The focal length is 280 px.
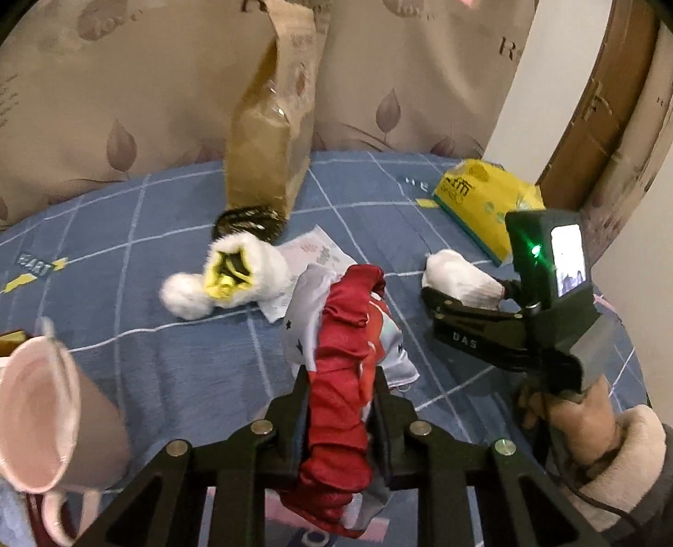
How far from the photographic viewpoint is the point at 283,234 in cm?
29.7

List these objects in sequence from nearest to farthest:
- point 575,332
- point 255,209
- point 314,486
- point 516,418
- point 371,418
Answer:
point 314,486, point 371,418, point 575,332, point 516,418, point 255,209

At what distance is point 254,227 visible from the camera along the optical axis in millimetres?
271

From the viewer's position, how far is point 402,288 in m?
0.27

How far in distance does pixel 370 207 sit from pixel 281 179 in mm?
131

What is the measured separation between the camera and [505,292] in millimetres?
243

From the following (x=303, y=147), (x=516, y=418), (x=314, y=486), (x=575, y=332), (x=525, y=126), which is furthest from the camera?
(x=525, y=126)

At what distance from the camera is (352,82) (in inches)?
14.78

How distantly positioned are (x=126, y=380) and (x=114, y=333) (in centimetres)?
4.9

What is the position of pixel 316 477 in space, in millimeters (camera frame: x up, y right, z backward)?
(-61, -6, -68)

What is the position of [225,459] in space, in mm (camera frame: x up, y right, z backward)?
(-49, -31, -60)

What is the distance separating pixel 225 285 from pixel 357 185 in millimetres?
264

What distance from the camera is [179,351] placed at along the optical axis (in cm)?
18.8

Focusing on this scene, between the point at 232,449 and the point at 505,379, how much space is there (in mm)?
244

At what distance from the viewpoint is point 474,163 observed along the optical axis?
360mm

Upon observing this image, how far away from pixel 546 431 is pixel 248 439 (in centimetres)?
22.4

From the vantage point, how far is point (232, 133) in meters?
0.24

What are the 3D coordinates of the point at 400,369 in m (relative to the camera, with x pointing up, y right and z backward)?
(-0.045, 0.030, -0.125)

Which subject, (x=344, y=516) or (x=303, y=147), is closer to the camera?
(x=344, y=516)

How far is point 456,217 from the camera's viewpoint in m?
0.38

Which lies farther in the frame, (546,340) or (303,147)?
(303,147)

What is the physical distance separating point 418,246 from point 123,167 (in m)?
0.45

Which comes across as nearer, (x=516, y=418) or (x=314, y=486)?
(x=314, y=486)
